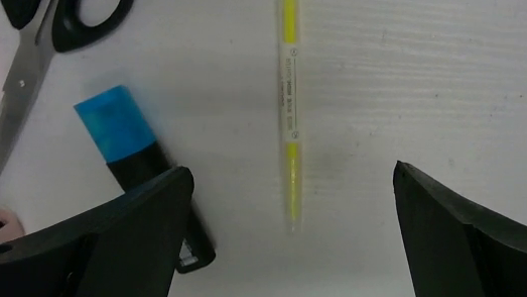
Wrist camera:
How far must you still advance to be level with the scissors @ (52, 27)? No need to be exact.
7 cm
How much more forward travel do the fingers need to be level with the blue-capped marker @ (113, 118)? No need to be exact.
4 cm
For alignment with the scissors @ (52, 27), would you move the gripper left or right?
left
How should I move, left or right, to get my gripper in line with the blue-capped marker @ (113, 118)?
left
